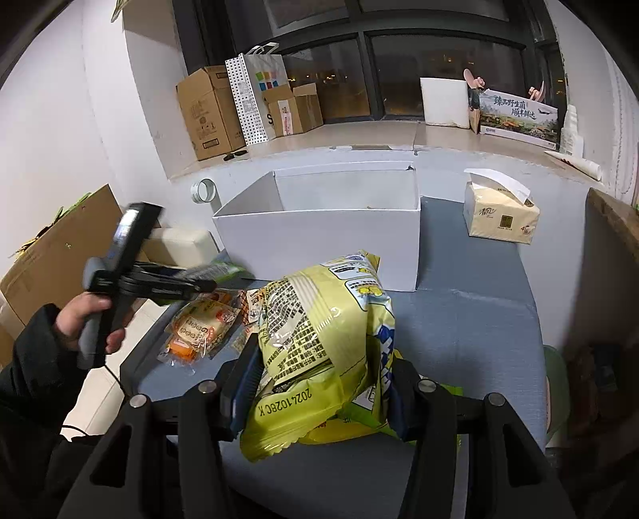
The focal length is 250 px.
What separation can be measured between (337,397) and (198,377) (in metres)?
0.25

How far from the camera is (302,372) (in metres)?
0.08

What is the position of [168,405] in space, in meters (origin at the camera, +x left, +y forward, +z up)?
(0.052, 0.067, -0.046)

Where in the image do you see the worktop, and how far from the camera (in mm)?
(471, 331), 241 mm

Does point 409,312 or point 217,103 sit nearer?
point 409,312

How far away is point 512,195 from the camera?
0.30 metres

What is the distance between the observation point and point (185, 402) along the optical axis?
6.3cm

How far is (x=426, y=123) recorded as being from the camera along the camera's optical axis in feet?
2.16

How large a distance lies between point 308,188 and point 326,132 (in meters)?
0.41

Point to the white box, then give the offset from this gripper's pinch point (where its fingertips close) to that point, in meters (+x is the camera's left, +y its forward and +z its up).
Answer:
[319,243], offset (-0.005, 0.173, 0.077)

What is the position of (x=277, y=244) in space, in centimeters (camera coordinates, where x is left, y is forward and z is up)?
(4.9, 32.4, 4.3)

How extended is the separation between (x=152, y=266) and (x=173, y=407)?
0.30 meters

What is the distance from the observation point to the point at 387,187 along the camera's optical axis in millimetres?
416

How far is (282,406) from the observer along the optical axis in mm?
80

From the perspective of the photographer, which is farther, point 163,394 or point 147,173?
point 147,173

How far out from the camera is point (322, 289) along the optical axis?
0.10 meters

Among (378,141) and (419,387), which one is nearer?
(419,387)

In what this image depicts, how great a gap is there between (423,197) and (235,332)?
0.47 meters

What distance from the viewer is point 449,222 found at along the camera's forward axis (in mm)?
413
